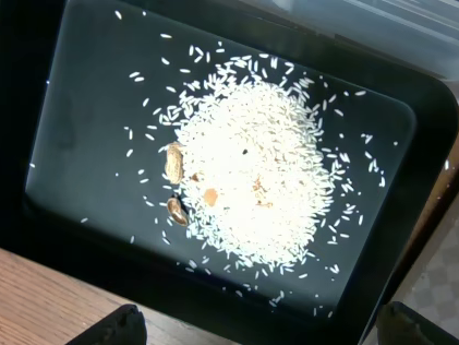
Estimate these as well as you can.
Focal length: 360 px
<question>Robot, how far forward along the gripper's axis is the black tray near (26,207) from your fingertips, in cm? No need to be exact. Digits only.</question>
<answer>17</answer>
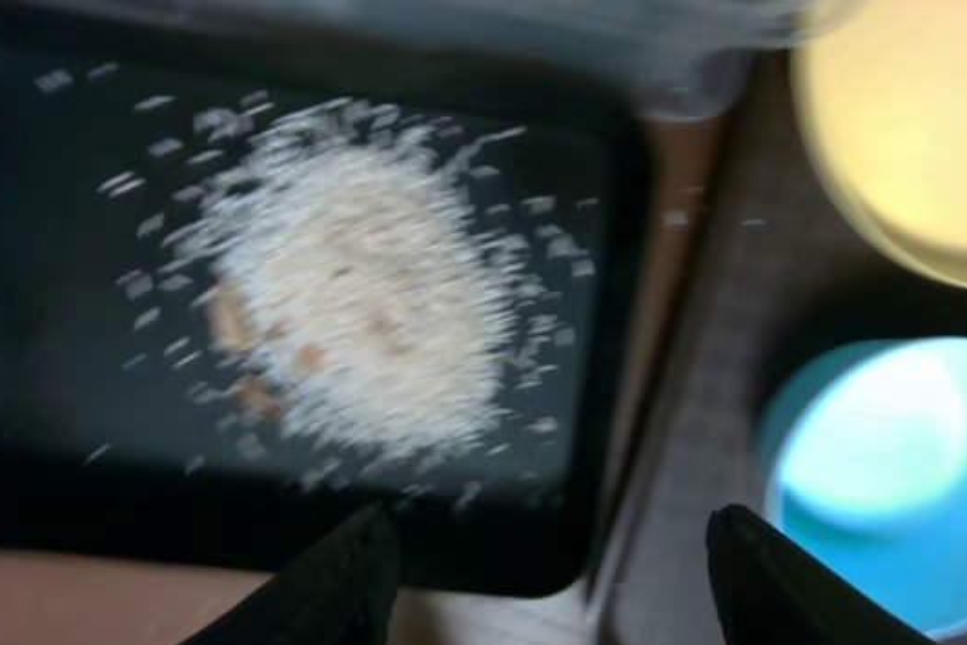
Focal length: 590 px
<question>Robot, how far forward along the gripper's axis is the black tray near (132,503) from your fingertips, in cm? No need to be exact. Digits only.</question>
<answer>12</answer>
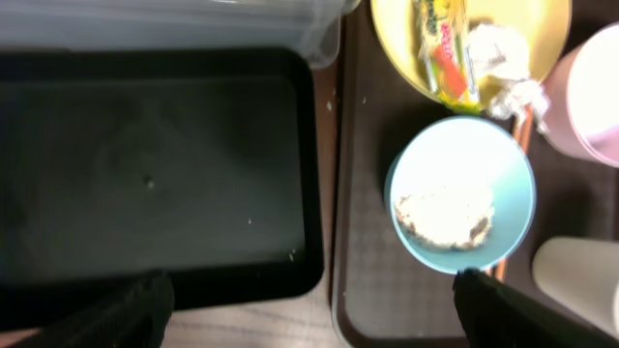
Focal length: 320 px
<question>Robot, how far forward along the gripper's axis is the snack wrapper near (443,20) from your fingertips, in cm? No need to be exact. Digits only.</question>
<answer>23</answer>
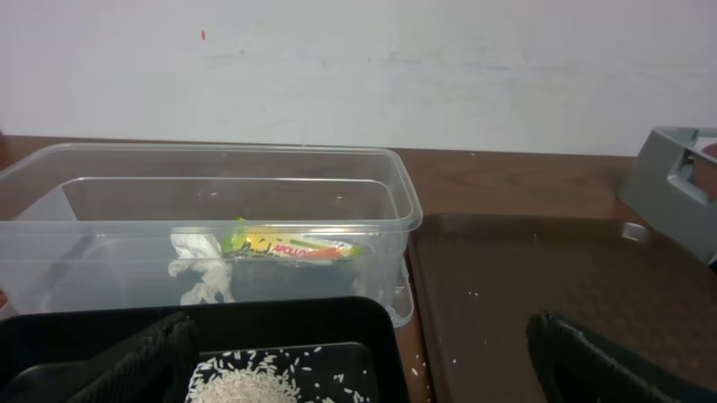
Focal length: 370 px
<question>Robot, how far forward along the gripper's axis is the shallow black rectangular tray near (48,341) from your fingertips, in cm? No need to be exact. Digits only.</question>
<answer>11</answer>
